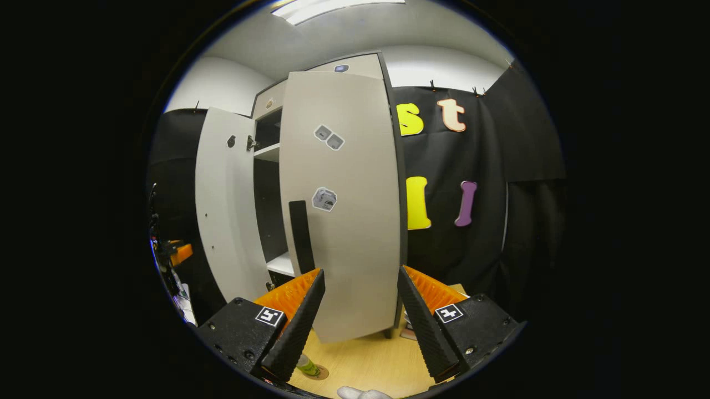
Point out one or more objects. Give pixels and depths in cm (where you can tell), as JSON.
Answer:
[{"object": "coaster", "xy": [319, 372]}, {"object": "dark handle", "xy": [301, 235], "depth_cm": 30.4}]

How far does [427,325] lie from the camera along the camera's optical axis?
0.064 metres

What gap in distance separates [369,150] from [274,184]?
0.465m

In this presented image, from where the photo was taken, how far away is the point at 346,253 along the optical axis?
1.208ft

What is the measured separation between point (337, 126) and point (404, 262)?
39.2 centimetres

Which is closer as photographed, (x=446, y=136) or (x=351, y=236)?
(x=351, y=236)

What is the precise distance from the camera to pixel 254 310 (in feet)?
0.205

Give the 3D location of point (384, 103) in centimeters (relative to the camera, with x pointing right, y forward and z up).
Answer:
(7.3, 32.5, 31.2)

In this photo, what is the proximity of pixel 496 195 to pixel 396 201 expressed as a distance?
2.806 ft

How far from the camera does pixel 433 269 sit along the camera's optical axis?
0.913 meters

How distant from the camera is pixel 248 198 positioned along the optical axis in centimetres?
48.9

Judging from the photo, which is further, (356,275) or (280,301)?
(356,275)

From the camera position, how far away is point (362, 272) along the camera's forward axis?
1.276ft

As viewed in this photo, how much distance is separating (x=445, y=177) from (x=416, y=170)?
6.85 inches

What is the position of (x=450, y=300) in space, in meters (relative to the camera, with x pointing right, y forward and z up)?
(0.064, 0.082, -0.066)

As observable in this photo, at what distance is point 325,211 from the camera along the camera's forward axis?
335 millimetres

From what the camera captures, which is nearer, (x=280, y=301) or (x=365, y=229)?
(x=280, y=301)

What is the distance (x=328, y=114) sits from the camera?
29.6 cm
